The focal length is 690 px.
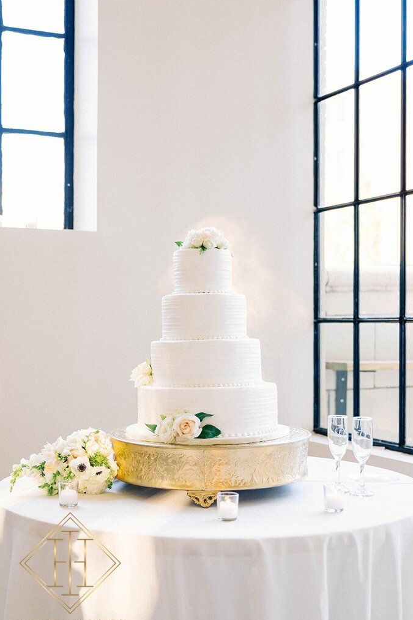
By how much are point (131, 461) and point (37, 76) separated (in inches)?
104

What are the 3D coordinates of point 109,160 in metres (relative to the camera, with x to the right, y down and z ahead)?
(-0.51, -0.79, 3.67)

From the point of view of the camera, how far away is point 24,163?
386 centimetres

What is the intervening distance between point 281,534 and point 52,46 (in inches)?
128

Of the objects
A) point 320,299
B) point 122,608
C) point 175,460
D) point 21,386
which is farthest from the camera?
point 320,299

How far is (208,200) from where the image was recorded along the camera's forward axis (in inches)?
154

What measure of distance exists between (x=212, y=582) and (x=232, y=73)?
3083mm

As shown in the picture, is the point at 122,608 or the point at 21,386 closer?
the point at 122,608

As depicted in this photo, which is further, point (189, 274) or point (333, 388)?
point (333, 388)

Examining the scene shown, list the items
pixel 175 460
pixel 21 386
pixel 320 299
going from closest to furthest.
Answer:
pixel 175 460 → pixel 21 386 → pixel 320 299

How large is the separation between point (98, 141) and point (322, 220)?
1.41m

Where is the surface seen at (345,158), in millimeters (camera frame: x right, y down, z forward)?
(795, -867, 3974)

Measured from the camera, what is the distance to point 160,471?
203cm

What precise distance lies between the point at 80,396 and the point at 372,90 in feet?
7.36

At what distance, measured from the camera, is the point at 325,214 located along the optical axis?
4.14 m

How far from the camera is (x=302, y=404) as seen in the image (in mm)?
4135

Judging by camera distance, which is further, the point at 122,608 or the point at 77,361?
the point at 77,361

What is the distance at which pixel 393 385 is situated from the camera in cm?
357

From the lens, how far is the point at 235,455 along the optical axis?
200 cm

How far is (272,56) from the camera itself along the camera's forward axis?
13.4ft

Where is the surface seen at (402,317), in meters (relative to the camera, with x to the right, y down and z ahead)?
(0.99, 0.04, 3.50)

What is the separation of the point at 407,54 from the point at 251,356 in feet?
6.89

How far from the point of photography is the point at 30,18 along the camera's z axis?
391 cm
